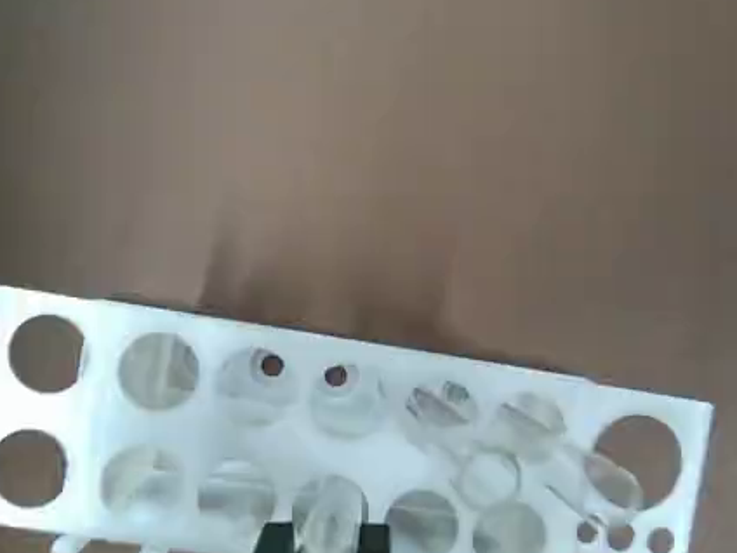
Point (550,40) appears at a camera distance of 0.311 metres.
Along the optical axis, point (553,106) is offset behind point (537,543) by 0.107 metres.
Point (216,374) lies at a distance from point (550,40) of about 0.215 metres.
